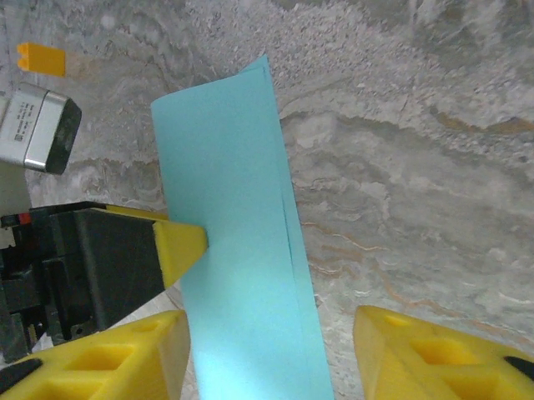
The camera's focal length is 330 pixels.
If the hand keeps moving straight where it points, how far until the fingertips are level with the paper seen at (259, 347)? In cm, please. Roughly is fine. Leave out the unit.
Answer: 7
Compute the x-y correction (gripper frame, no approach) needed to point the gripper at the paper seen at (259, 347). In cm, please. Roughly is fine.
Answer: 1 left, then 10 down
